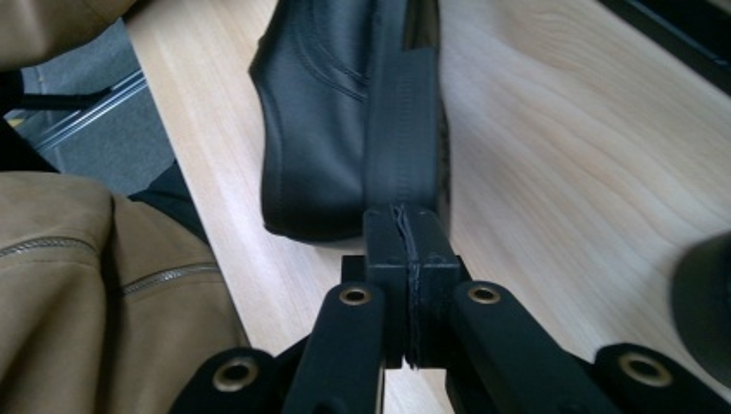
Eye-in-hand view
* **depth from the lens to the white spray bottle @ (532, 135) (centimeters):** not visible
